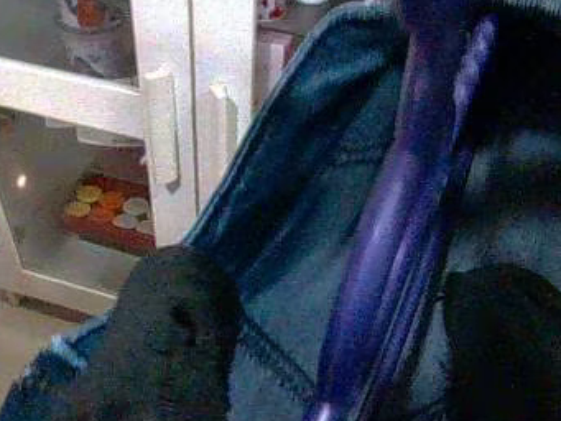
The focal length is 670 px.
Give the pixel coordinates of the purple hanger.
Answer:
(395,231)

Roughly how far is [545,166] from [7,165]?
0.88m

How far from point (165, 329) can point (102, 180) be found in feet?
3.40

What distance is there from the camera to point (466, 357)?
0.293 feet

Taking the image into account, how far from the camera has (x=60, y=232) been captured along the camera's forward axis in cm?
105.0

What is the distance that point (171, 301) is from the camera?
79 mm

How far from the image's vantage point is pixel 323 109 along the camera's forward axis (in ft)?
0.45

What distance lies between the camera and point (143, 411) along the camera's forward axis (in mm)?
63

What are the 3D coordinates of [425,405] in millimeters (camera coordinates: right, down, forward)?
(25, 33, 112)

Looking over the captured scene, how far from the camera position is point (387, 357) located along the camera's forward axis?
0.10 meters

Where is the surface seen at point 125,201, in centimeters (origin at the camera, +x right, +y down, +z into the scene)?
(-24.1, -1.4, 104.3)

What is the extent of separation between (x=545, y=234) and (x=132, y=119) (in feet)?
2.27

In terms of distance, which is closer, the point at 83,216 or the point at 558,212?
the point at 558,212

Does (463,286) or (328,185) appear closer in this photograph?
(463,286)

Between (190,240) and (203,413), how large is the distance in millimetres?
75

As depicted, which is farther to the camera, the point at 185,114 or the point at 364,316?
the point at 185,114

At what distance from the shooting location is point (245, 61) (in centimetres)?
65.2

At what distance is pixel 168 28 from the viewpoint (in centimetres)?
65.3
